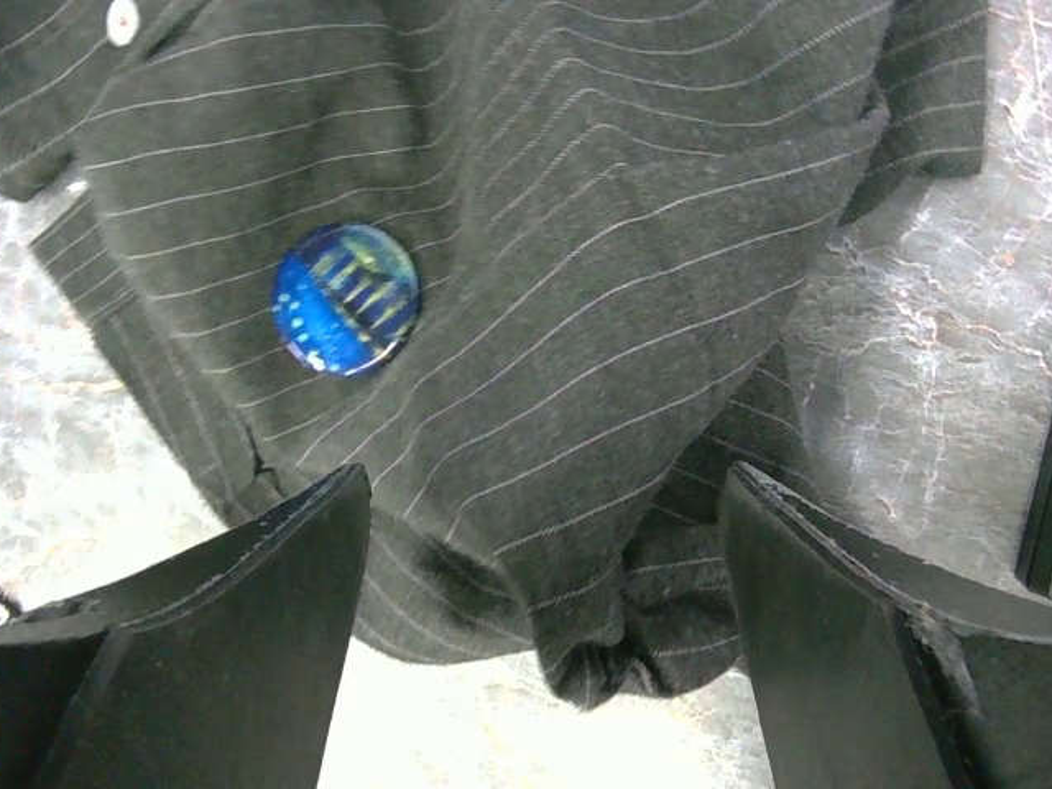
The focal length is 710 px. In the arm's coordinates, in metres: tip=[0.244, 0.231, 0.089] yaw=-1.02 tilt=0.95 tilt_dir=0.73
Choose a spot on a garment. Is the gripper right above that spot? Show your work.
Garment: at (613, 155)
Where the gripper would land: (542, 476)
Offset right in the image ≈ 0.015 m
Offset up in the image ≈ 0.068 m
Image right, in the arm's axes = (cos(yaw), sin(yaw)) = (cos(-1.02), sin(-1.02)) = (0.523, -0.852)
Image up, in the arm's axes = (-sin(yaw), cos(yaw)) = (0.852, 0.523)
Move = offset right × image right + offset up × image up = 0.015 × (0.523, -0.852) + 0.068 × (0.852, 0.523) = (0.066, 0.023) m
Goal = tip + move = (0.244, 0.231) + (0.066, 0.023) = (0.310, 0.254) m
Length of the move = √(0.066² + 0.023²) = 0.070 m
Lined up (within 0.02 m)? 0.070 ≥ 0.02, so no
